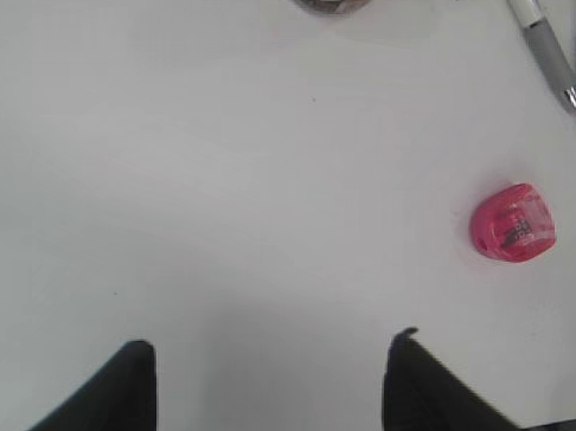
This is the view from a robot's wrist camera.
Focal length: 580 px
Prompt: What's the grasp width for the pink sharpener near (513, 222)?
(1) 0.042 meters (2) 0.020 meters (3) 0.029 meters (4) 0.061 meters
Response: 1

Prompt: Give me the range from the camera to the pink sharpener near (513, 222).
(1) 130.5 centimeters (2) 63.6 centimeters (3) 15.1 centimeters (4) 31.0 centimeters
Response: 4

